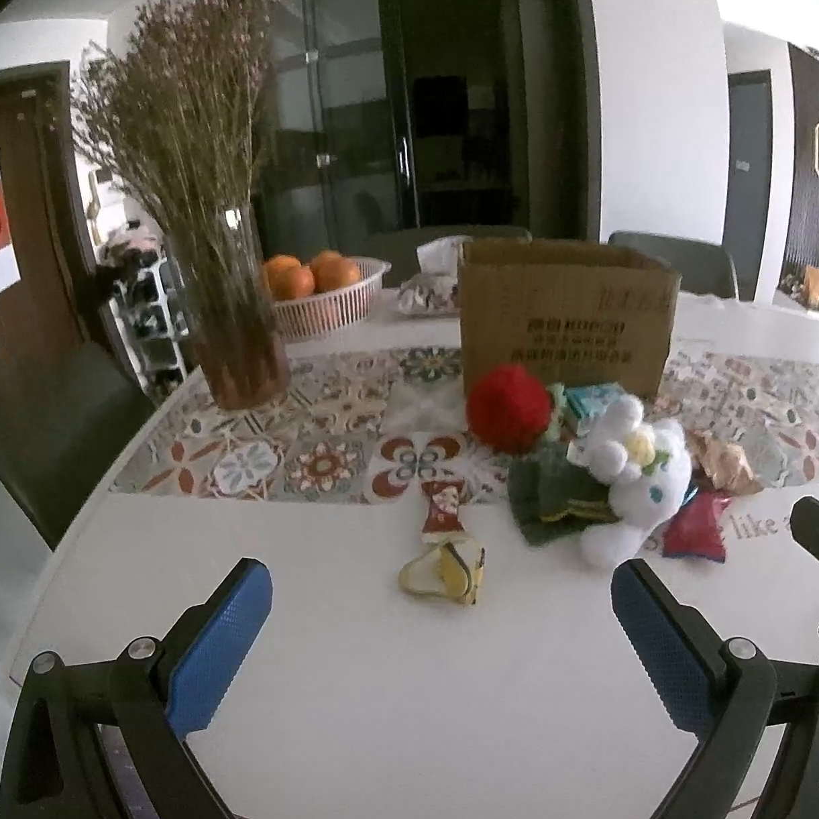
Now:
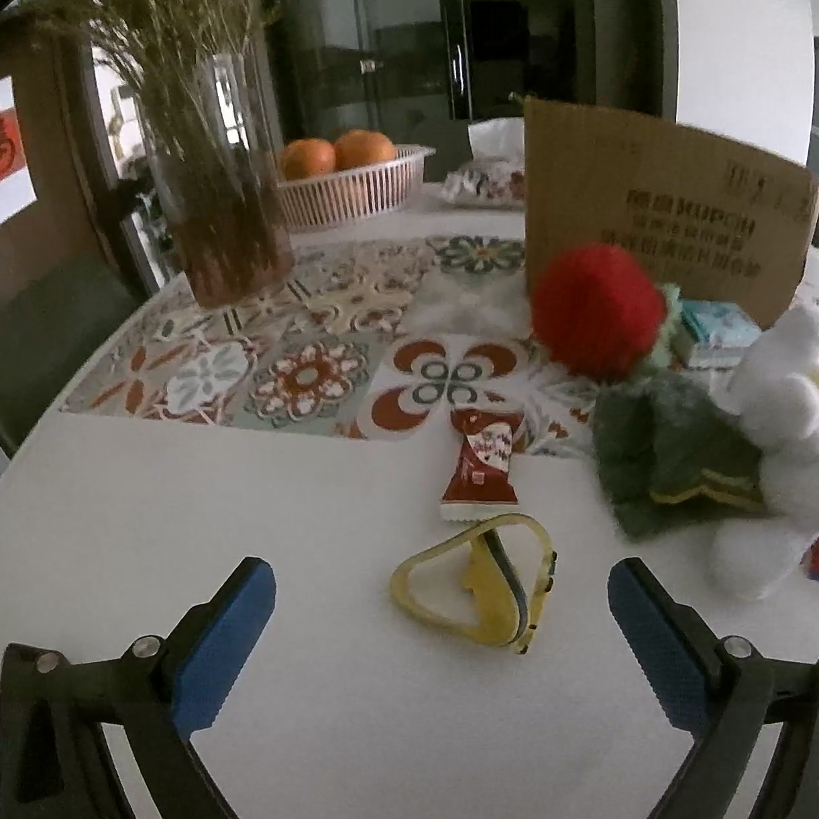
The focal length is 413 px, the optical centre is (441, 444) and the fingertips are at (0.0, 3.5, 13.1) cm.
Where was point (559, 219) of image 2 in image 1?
[483, 346]
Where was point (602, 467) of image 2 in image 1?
[513, 506]
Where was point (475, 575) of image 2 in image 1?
[442, 566]
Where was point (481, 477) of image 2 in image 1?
[442, 518]
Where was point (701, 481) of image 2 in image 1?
[568, 506]
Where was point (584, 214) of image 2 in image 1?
[500, 340]
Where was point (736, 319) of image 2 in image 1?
[613, 396]
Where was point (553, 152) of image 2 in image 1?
[476, 300]
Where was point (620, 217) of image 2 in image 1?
[524, 339]
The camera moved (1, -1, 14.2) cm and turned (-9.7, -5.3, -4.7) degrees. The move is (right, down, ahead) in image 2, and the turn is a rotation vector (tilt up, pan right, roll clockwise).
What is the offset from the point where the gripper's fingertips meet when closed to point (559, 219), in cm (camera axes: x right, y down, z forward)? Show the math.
Same point in image 1: (483, 346)
Lens distortion: too large to triangulate
Estimated depth ≈ 24.5 cm
Right of the camera ≈ 8.1 cm
Down from the camera ≈ -15.5 cm
Offset = (right, down, depth) - fingertips = (8.1, -15.5, 24.5) - (0.0, 3.5, 13.1) = (8.1, -19.0, 11.4) cm
Is that point where the fingertips would close? no
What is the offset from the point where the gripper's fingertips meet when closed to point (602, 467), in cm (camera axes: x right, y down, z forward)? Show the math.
Same point in image 1: (513, 506)
Lens distortion: too large to triangulate
Estimated depth ≈ 18.3 cm
Right of the camera ≈ 7.5 cm
Down from the camera ≈ 1.0 cm
Offset = (right, down, depth) - fingertips = (7.5, 1.0, 18.3) - (0.0, 3.5, 13.1) = (7.5, -2.5, 5.2) cm
Is that point where the fingertips would close? no
